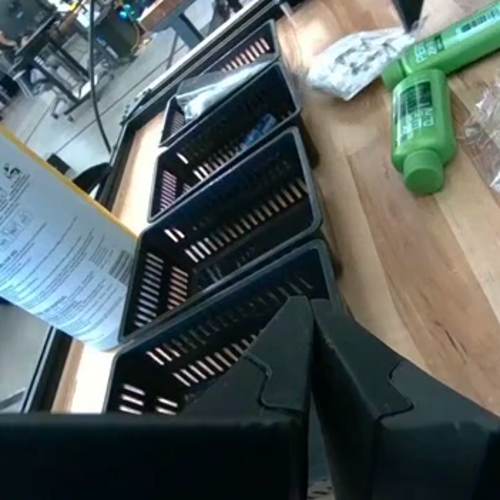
Query: my fingertips and the green bottle at (492, 27): how far apart? In cm, please. A rough figure will do.
Result: 29
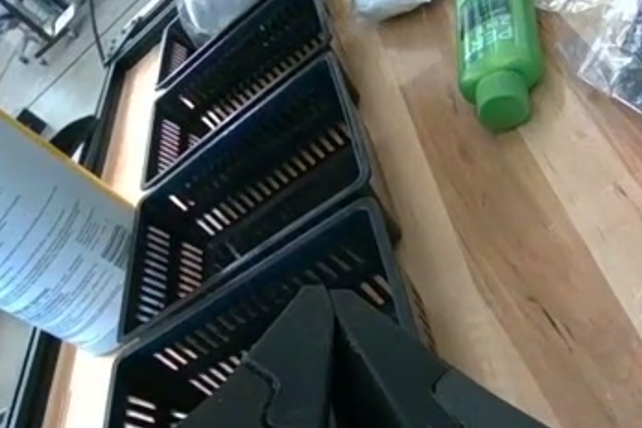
Query: my fingertips and the green bottle at (500, 59): how far apart? In cm, please. A rough figure will do.
Result: 21
